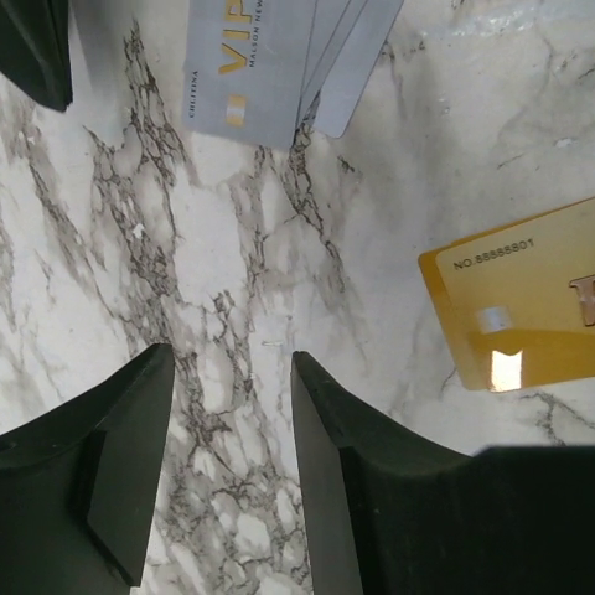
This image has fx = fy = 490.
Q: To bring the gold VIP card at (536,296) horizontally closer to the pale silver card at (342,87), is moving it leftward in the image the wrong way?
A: no
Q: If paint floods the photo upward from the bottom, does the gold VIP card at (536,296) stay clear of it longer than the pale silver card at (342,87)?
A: no
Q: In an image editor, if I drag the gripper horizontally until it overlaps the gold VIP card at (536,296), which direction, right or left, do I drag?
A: right
